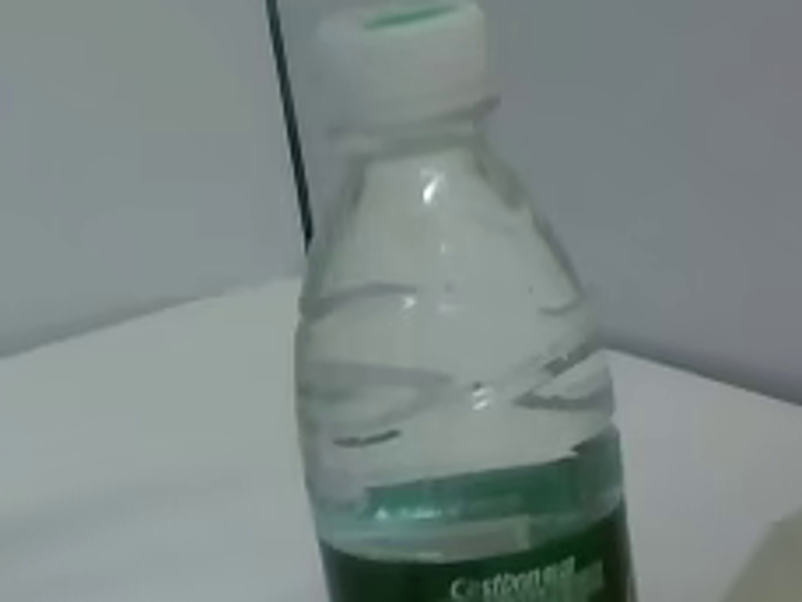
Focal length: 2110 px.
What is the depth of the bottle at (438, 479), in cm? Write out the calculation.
Real span ≈ 5.6 cm
Endpoints: (311, 495), (617, 458)
Apparent span = √((617 − 311)² + (495 − 458)²) = 308 px
Distance from the camera = focal length × real span / apparent span = 2110 × 5.6 / 308 = 38.4 cm
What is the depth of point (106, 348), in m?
0.841
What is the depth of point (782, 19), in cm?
62.9
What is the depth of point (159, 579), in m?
0.607
